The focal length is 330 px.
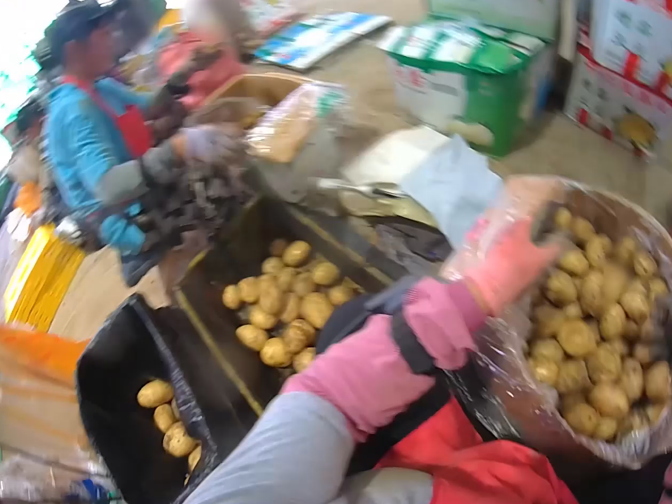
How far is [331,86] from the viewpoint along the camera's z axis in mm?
884

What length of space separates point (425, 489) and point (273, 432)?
154 mm

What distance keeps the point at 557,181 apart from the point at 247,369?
39.08 inches

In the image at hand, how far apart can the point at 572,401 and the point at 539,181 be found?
401mm

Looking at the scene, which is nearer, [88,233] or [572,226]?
[572,226]

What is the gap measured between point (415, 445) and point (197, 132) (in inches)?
26.82

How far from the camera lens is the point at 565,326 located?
0.466 meters

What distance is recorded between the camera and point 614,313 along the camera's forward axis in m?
0.419

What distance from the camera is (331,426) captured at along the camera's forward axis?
0.269 m

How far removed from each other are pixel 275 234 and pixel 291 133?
1.076 feet

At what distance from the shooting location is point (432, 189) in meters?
0.803

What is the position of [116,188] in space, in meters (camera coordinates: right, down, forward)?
(-0.487, -0.144, 0.601)

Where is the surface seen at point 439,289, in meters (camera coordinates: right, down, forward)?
(0.101, 0.036, 0.307)

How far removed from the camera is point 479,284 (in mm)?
291

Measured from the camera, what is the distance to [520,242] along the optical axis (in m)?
0.291

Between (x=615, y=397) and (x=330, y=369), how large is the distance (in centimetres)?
48.2

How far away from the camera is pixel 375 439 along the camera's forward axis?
0.381 metres

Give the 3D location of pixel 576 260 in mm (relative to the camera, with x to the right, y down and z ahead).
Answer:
(423, 11, 464)

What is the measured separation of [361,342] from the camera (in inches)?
12.58
